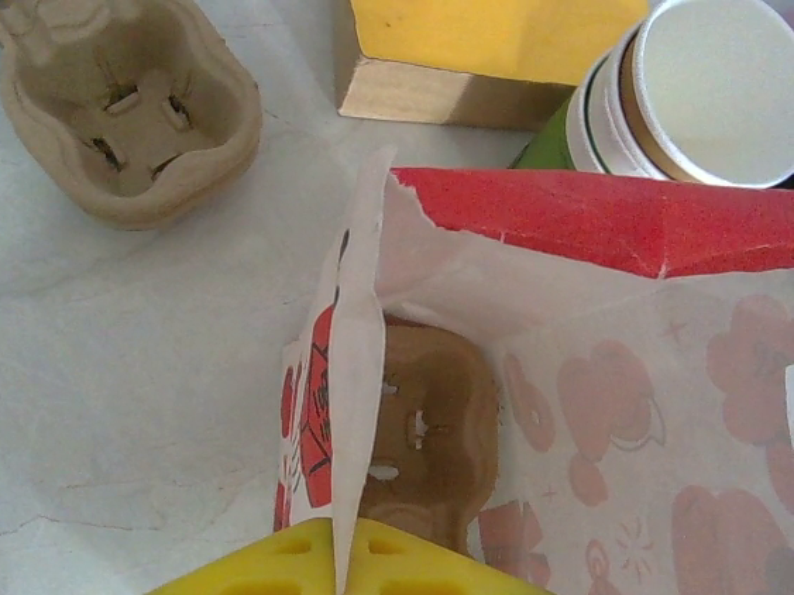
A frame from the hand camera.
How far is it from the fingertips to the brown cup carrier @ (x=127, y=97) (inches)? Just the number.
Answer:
11.1
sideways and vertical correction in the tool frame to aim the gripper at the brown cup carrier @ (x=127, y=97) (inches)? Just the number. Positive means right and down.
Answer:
-4.4, -2.4
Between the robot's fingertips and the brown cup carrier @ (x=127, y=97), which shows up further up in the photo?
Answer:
the brown cup carrier @ (x=127, y=97)
